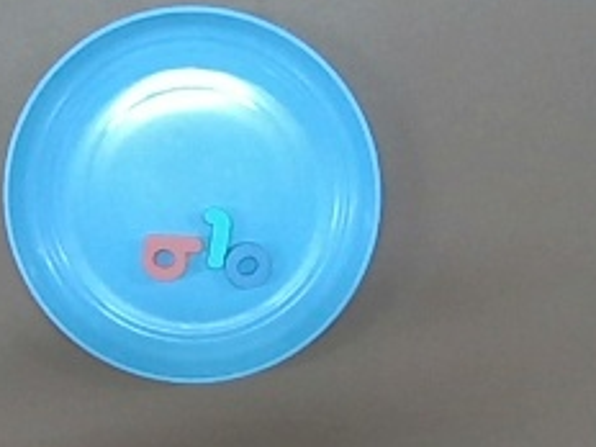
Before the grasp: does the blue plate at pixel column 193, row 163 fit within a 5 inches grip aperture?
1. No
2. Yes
1.
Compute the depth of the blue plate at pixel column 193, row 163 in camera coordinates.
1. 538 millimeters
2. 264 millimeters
1.
